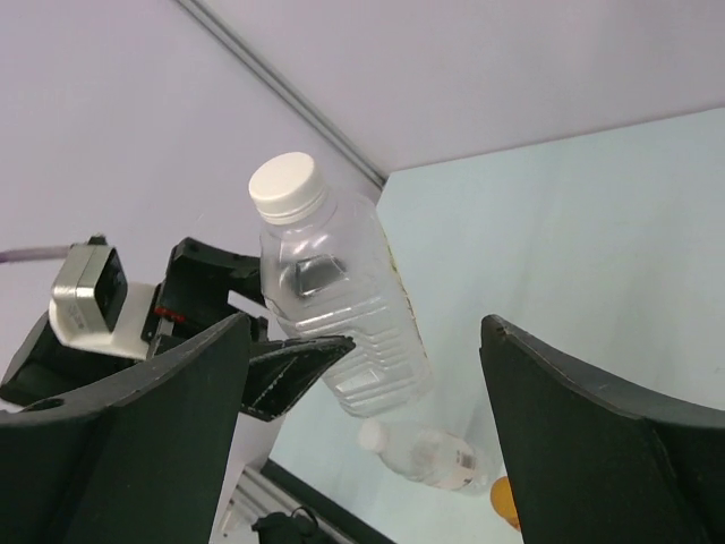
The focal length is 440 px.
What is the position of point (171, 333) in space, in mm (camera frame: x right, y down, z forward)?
(-131, 39, 295)

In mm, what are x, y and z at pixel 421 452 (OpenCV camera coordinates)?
(60, 195, 486)

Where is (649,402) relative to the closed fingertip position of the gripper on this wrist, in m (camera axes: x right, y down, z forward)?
(0.050, 0.005, -0.073)

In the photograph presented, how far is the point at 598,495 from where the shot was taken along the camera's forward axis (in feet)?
0.239

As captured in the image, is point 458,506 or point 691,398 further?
point 458,506

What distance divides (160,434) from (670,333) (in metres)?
0.587

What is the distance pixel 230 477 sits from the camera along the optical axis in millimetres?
910

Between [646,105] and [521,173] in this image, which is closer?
[646,105]

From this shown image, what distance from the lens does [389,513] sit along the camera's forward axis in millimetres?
656

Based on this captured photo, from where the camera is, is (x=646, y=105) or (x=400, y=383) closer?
(x=400, y=383)

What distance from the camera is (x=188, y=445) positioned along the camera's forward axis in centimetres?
9.9

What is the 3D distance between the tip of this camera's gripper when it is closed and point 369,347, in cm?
15.5

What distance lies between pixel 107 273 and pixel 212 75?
731 millimetres

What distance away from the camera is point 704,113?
61.9cm

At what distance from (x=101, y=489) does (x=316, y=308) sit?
0.202m

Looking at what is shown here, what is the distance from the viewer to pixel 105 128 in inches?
29.29

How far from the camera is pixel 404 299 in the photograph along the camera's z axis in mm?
299

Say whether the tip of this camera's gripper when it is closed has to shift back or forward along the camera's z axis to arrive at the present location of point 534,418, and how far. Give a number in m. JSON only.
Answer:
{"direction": "back", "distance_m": 0.049}

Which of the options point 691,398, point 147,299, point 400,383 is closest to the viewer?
point 147,299

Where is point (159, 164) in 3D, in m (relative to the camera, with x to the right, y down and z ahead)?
(-0.380, -0.201, 0.803)

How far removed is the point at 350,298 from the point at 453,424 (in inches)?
18.09

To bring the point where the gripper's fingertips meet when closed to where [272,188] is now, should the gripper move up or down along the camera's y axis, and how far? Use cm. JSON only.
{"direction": "up", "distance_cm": 6.2}

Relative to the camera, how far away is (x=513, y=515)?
428 millimetres

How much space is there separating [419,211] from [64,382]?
0.763 meters

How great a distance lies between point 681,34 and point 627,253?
278 mm

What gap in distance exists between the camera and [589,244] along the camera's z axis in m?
0.644

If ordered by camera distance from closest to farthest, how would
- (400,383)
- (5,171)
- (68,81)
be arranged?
1. (400,383)
2. (5,171)
3. (68,81)
